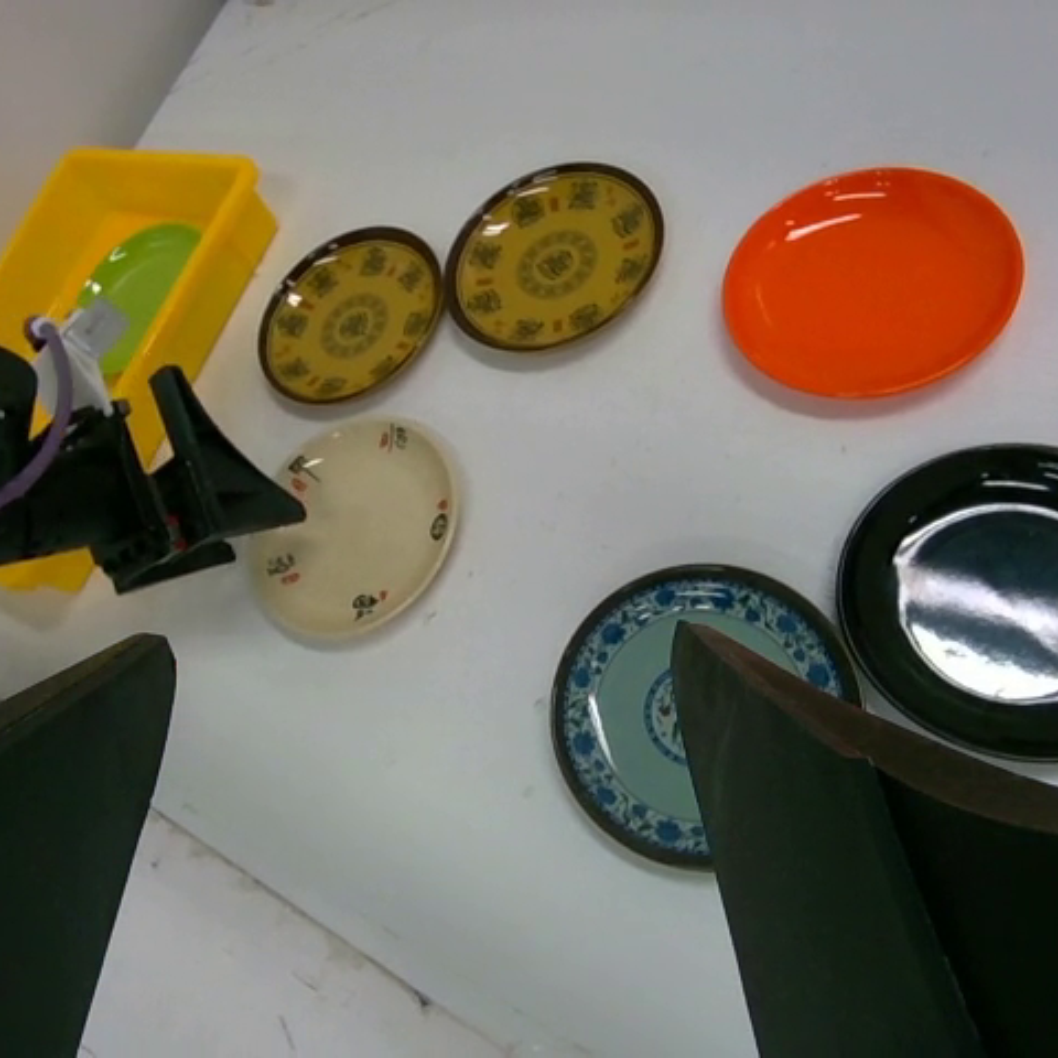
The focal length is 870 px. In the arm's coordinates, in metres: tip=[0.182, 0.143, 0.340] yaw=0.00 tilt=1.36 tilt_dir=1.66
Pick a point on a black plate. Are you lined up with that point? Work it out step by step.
Black plate: pixel (992, 571)
Spot straight below the gripper: (710, 854)
Gap right in the image ~ 0.148 m
Gap up in the image ~ 0.117 m
Image right, in the arm's axes = (cos(yaw), sin(yaw)) = (cos(0.00), sin(0.00)) = (1.000, 0.000)
Image up, in the arm's axes = (-sin(yaw), cos(yaw)) = (0.000, 1.000)
Move = gap right * image right + gap up * image up = 0.148 * (1.000, 0.000) + 0.117 * (0.000, 1.000) = (0.148, 0.117) m
New position = tip + move = (0.182, 0.143) + (0.148, 0.117) = (0.330, 0.260) m
Length of the move = sqrt(0.148**2 + 0.117**2) = 0.189 m
Lined up (within 0.02 m)? 0.189 >= 0.02, so no
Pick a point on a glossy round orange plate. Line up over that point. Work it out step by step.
Glossy round orange plate: pixel (876, 281)
Spot straight below the gripper: (710, 854)
Gap right in the image ~ 0.134 m
Gap up in the image ~ 0.295 m
Image right, in the arm's axes = (cos(yaw), sin(yaw)) = (cos(0.00), sin(0.00)) = (1.000, 0.000)
Image up, in the arm's axes = (-sin(yaw), cos(yaw)) = (0.000, 1.000)
Move = gap right * image right + gap up * image up = 0.134 * (1.000, 0.000) + 0.295 * (0.000, 1.000) = (0.134, 0.295) m
New position = tip + move = (0.182, 0.143) + (0.134, 0.295) = (0.316, 0.438) m
Length of the move = sqrt(0.134**2 + 0.295**2) = 0.324 m
Lined up before the move (within 0.02 m)? 0.324 >= 0.02, so no
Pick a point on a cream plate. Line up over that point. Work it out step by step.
Cream plate: pixel (338, 574)
Spot straight below the gripper: (710, 854)
Gap right in the image ~ -0.208 m
Gap up in the image ~ 0.180 m
Image right, in the arm's axes = (cos(yaw), sin(yaw)) = (cos(0.00), sin(0.00)) = (1.000, 0.000)
Image up, in the arm's axes = (-sin(yaw), cos(yaw)) = (0.000, 1.000)
Move = gap right * image right + gap up * image up = -0.208 * (1.000, 0.000) + 0.180 * (0.000, 1.000) = (-0.208, 0.180) m
New position = tip + move = (0.182, 0.143) + (-0.208, 0.180) = (-0.026, 0.323) m
Length of the move = sqrt((-0.208)**2 + 0.180**2) = 0.275 m
Lined up before the move (within 0.02 m)? 0.275 >= 0.02, so no
